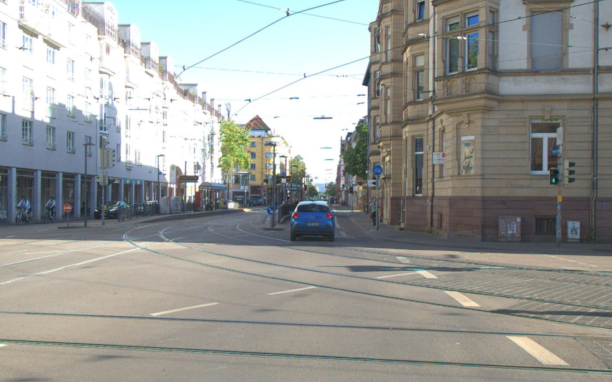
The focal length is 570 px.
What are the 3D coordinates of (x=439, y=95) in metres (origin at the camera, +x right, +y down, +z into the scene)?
(5.51, -3.75, 23.52)

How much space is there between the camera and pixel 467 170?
23.1m

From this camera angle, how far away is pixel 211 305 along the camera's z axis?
30.2ft

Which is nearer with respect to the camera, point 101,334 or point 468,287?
point 101,334

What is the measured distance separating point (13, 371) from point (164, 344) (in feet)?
5.36

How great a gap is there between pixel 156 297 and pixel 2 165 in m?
36.8

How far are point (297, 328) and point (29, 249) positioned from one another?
13.4 meters

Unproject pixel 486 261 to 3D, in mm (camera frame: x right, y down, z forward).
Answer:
(4896, 1833, 15445)

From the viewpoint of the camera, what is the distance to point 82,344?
6897 millimetres

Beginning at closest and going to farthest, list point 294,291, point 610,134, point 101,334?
1. point 101,334
2. point 294,291
3. point 610,134

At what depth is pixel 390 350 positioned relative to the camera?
661 centimetres

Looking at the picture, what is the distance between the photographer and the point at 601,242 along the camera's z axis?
2165cm

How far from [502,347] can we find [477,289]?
159 inches

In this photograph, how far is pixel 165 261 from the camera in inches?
598

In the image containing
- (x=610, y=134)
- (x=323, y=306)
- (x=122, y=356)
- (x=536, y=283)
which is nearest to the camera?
(x=122, y=356)

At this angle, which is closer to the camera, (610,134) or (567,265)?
(567,265)

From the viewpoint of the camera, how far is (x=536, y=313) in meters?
8.63

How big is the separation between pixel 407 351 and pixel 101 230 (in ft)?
77.3

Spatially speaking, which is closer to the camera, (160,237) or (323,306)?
(323,306)

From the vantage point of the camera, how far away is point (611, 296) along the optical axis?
10.1 m

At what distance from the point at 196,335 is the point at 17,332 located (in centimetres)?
297

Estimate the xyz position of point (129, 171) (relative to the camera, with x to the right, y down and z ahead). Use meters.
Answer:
(-18.24, -1.90, 59.76)

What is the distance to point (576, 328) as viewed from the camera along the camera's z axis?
763 centimetres
